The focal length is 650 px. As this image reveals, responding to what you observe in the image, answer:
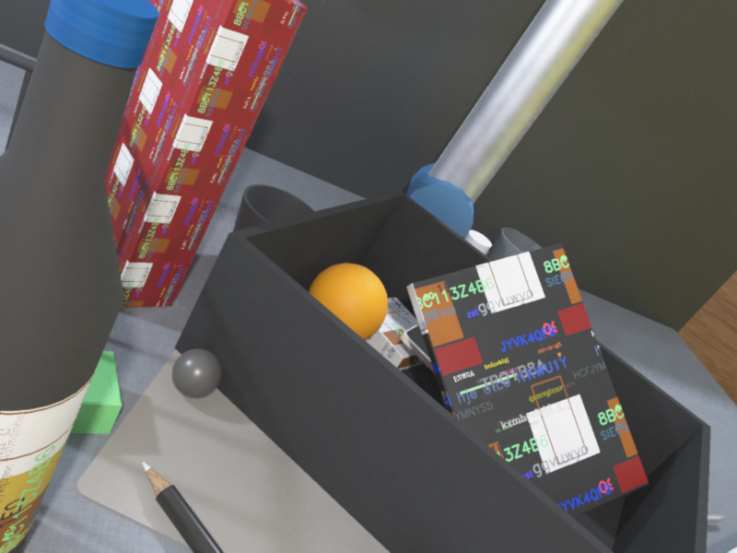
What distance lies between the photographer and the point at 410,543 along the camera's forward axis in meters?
0.469

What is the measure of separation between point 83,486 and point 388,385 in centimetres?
20.2

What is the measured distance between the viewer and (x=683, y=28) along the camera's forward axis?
0.919 metres

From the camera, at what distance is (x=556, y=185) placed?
1038 mm

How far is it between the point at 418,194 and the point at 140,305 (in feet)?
1.232

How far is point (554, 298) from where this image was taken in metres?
0.585

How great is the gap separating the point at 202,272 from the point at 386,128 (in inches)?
16.33

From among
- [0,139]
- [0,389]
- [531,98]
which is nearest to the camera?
[0,389]

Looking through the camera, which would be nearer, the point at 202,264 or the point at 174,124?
the point at 174,124

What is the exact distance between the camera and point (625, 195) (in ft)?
3.497

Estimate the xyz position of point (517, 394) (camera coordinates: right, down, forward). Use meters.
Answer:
(0.126, 0.100, 0.554)

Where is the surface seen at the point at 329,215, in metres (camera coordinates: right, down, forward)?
(-0.036, -0.056, 0.595)

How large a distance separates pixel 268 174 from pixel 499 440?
51.7 cm

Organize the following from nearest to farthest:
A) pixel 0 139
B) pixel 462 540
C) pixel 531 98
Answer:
pixel 462 540 → pixel 0 139 → pixel 531 98

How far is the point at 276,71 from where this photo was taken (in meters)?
0.475

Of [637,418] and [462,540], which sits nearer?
[462,540]

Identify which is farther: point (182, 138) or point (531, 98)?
point (531, 98)

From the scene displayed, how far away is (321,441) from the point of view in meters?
0.487

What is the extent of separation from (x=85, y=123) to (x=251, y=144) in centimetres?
74.0

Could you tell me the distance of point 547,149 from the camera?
1.000 meters

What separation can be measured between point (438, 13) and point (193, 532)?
0.715 metres

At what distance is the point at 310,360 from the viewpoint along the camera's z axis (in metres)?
0.475

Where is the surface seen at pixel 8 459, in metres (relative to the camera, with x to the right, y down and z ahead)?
(-0.145, 0.074, 0.264)
